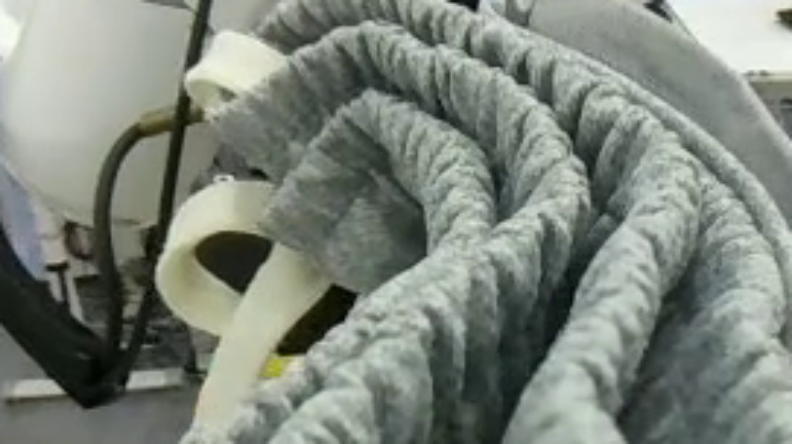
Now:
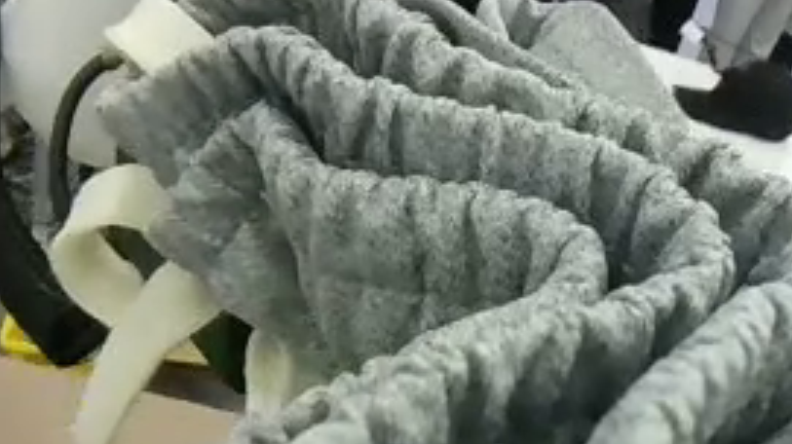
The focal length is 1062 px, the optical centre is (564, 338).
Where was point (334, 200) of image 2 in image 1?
moved
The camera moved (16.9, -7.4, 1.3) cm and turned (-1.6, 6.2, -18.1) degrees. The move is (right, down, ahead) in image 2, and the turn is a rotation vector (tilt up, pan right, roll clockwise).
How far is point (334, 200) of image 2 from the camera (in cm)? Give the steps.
Same point in image 1: it moved, so can't triangulate
Estimated depth ≈ 13.1 cm
